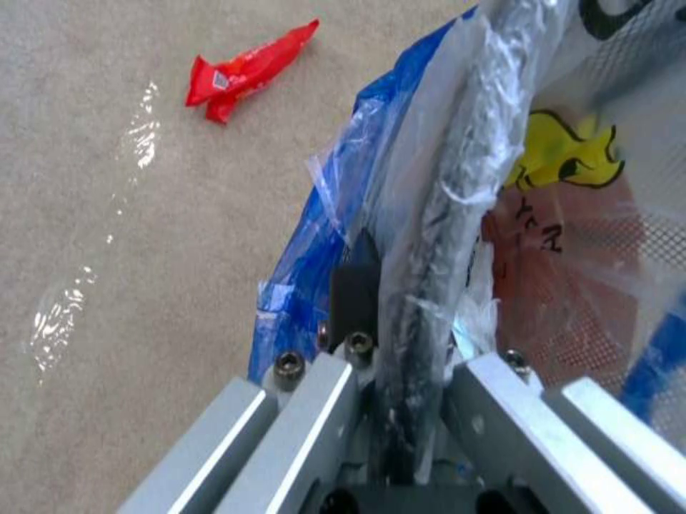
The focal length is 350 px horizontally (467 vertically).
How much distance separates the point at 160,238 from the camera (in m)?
0.408

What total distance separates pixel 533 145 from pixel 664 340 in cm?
9.8

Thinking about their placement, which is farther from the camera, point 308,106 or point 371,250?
point 308,106

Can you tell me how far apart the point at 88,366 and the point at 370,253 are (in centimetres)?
35.2

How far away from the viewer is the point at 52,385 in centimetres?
33.7

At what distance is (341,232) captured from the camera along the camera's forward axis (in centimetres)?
15.0

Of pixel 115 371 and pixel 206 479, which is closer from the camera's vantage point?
pixel 206 479

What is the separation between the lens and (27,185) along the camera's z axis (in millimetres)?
385

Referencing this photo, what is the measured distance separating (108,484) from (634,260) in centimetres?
42.9

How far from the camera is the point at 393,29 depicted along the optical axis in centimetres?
63.3

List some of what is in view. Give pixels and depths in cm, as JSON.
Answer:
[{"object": "red wrapper", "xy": [243, 68], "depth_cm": 47.1}]

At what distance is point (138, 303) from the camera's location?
0.380 metres

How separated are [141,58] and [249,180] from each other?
19.7 cm

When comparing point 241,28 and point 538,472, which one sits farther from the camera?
point 241,28

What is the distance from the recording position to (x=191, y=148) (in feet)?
1.487

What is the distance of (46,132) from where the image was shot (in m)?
0.409

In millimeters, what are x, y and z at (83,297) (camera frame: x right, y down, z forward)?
(-272, 34, 368)

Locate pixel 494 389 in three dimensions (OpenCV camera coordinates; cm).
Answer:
(3.4, 2.3, 7.8)
